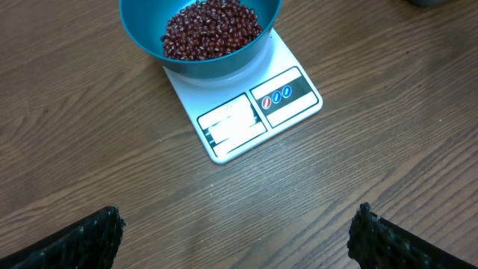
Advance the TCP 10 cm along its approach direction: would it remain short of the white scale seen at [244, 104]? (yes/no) Yes
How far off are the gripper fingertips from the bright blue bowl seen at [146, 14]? 27.4 cm
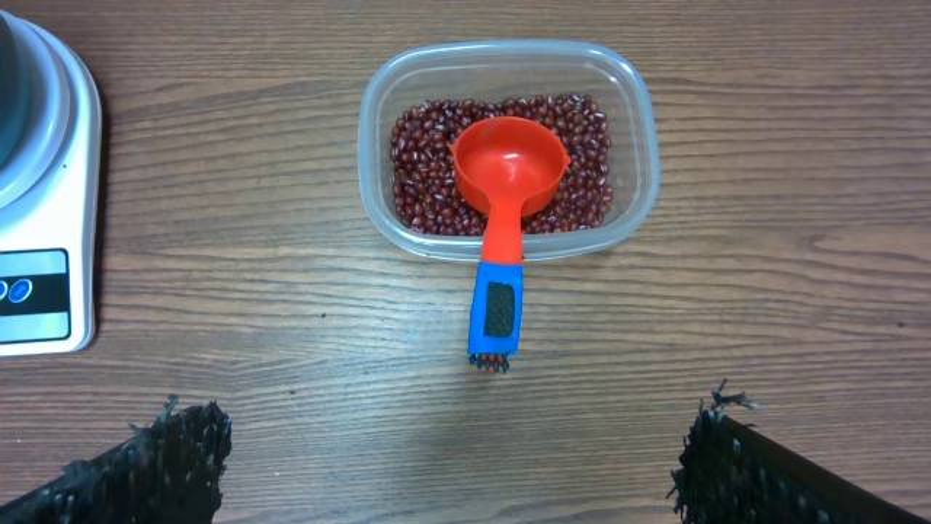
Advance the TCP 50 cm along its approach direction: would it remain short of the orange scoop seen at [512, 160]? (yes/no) No
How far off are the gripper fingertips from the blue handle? 12.3 cm
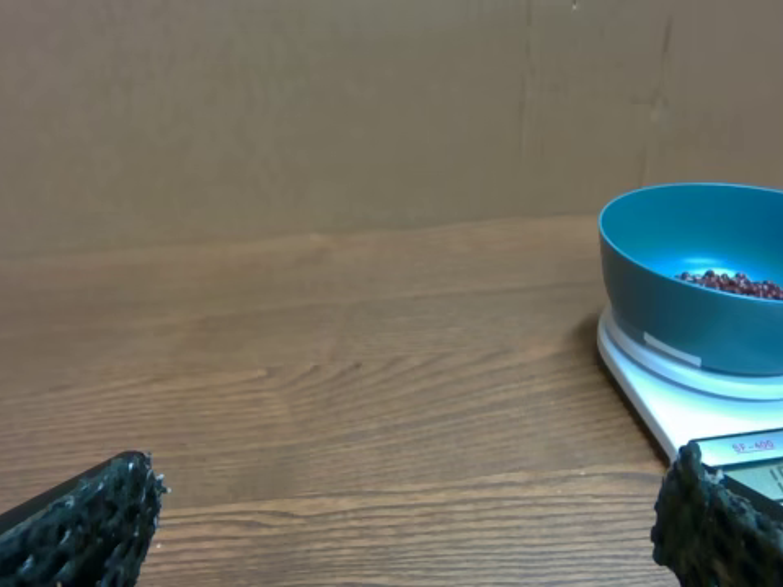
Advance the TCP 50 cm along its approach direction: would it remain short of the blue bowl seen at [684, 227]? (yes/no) No
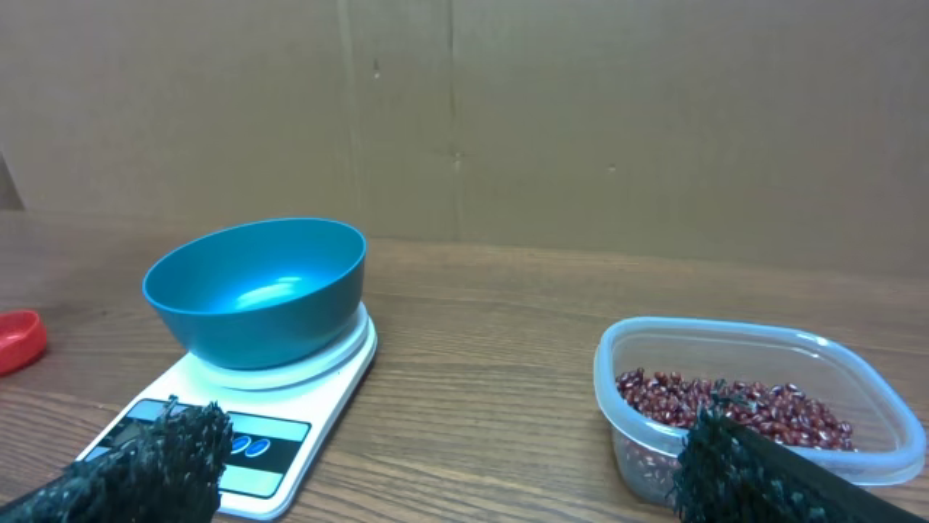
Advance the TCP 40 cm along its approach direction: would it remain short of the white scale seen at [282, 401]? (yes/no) No
